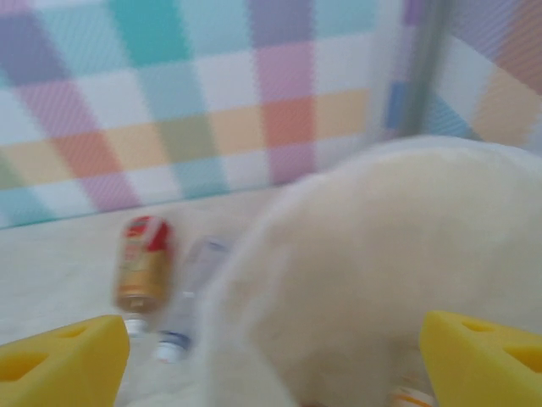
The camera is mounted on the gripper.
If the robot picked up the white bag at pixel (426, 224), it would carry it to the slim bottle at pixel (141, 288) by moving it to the left in the frame.
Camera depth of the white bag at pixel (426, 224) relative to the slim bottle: closer.
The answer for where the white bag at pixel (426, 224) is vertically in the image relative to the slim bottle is up.
